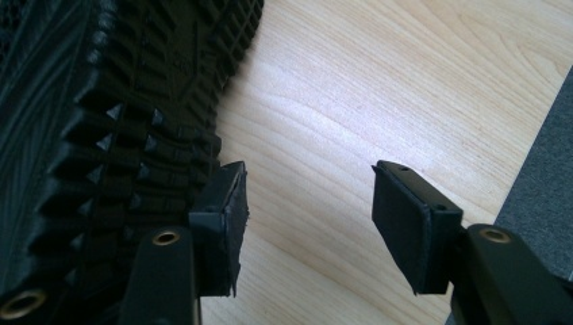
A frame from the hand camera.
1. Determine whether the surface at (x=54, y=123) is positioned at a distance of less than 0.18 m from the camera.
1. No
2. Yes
2
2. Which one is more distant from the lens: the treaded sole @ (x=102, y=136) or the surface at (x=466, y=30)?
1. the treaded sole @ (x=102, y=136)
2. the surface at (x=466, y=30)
2
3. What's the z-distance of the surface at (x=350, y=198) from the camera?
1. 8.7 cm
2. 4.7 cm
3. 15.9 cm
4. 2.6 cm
3
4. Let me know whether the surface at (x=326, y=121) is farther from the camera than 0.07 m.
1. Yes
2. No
1
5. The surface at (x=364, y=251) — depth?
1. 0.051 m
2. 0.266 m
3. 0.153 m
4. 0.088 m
3
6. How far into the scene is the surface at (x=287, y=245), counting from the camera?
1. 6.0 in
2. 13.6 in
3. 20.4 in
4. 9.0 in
1
